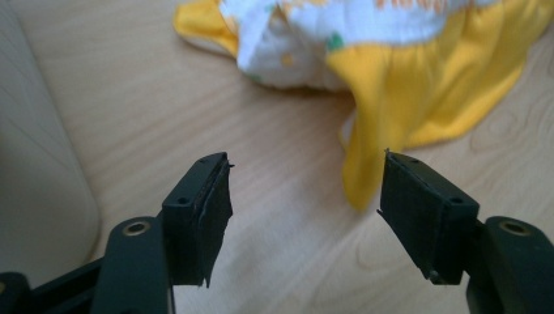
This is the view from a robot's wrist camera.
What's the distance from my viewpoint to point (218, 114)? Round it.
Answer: ~18 cm.
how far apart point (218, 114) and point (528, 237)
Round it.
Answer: ~15 cm.
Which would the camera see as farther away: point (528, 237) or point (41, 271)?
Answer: Point (41, 271).
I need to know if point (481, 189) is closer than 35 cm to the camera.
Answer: Yes.
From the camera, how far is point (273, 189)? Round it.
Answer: ~15 cm.
